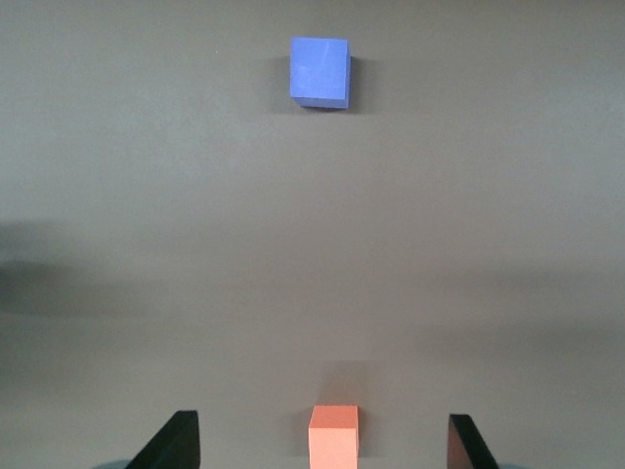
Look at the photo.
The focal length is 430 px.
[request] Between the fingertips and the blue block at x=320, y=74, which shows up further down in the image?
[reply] the fingertips
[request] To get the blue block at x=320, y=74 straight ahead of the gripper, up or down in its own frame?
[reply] up
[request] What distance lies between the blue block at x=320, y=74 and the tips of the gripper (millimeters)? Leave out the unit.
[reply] 390
